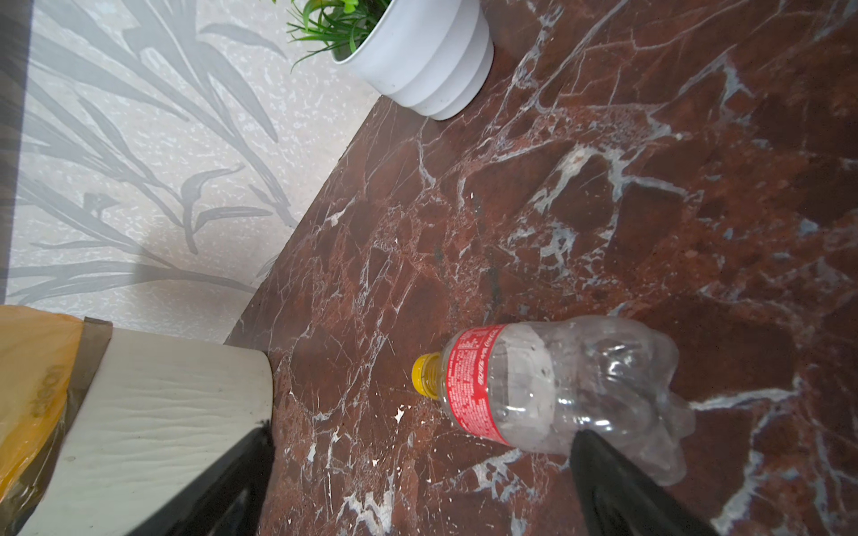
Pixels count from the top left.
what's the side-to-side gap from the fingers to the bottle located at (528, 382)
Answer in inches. 2.0 in to the right
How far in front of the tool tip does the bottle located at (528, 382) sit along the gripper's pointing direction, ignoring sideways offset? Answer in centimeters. 3.7 cm
